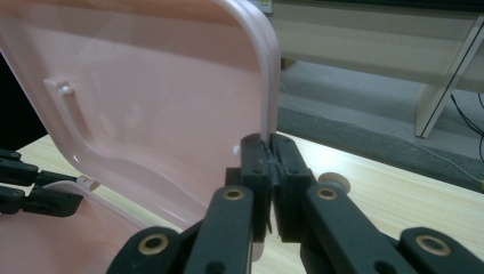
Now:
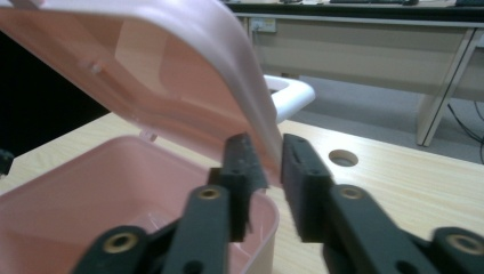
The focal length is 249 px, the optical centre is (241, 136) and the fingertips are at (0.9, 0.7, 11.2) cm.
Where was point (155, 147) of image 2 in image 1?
[94, 199]
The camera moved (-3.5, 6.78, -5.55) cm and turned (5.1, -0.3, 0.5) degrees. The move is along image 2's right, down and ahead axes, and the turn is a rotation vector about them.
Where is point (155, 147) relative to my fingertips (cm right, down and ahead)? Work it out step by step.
In image 1: (94, 199)
Lens distortion: small
Corrected for the turn = (94, 199) rotated by (-5.1, 0.3, -0.5) degrees = (92, 224)
Disparity in y = 224 - 147 = 77 px
Pixels from centre = 224 - 136 = 88 px
Depth = (focal length * move down - pixels from centre * move ahead) / disparity = (249 * 6.78 - 88 * (-5.55)) / 77 = (1688.22 - (-488.4)) / 77 = 2176.62 / 77 = 28.3 cm
Right of the camera = (x - centre x) * depth / focal length = (155 - 241) * 28.3 / 249 = -9.8 cm
Down from the camera = (y - centre y) * depth / focal length = (147 - 136) * 28.3 / 249 = 1.3 cm
Offset = (right, down, depth) - fingertips = (-9.8, 1.3, 28.3) - (0.9, 0.7, 11.2) = (-10.7, 0.6, 17.1) cm
Between the fingers? no
